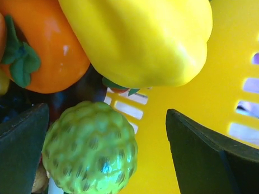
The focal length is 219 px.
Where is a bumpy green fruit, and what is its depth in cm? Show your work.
Location: (90, 149)
Edge pixels: (58, 187), (125, 117)
Size in the image = √((125 - 58)² + (187 - 117)²) = 97 px
True size ≈ 7.0 cm
Distance from the camera = focal length × true size / size in the image = 219 × 7.0 / 97 = 15.8 cm
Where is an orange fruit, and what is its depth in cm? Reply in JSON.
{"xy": [45, 36], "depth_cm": 13.1}
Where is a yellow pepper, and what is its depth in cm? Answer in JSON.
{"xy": [137, 14], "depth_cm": 9.9}
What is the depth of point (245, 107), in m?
0.141
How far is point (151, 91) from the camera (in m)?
0.201
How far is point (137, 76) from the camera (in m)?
0.122
